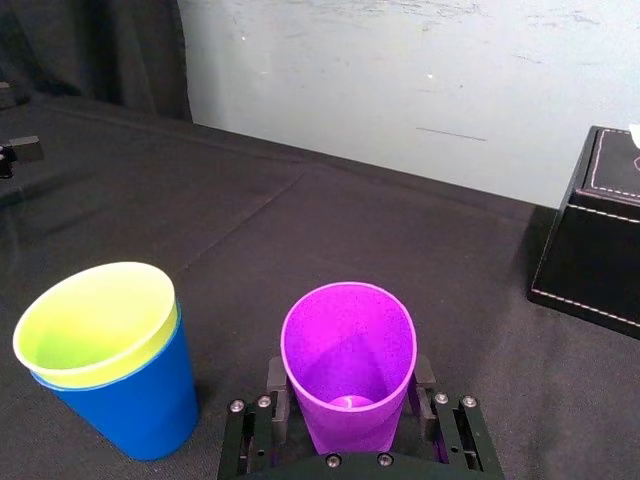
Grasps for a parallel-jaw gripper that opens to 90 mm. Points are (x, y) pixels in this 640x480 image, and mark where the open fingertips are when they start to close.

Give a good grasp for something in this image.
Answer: [[20, 407], [202, 309]]

